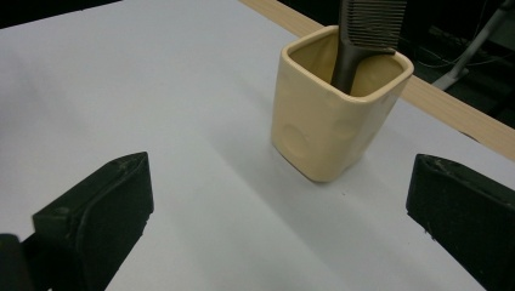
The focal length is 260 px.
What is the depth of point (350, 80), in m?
0.226
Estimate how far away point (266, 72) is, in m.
0.361
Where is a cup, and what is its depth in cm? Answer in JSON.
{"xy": [330, 112], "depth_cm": 18.2}
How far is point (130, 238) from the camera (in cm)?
7.4
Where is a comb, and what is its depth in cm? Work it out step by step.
Location: (363, 30)
Edges: (339, 42), (394, 49)
Apparent size = sqrt((394 - 339)^2 + (49 - 42)^2) = 55 px
True size ≈ 4.2 cm
Distance = focal length * true size / apparent size = 260 * 4.2 / 55 = 19.9 cm
